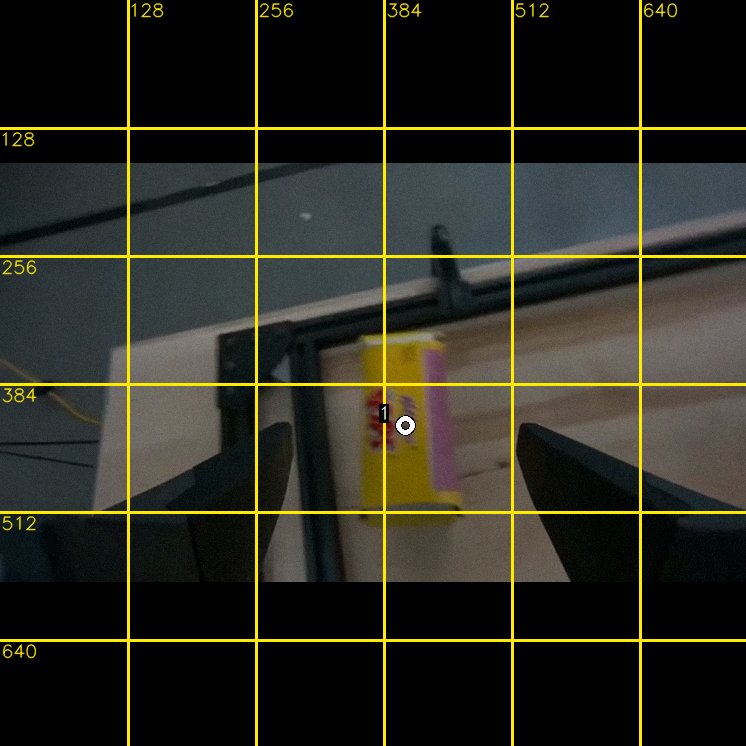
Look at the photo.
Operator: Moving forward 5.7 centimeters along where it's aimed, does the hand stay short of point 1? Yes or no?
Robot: no
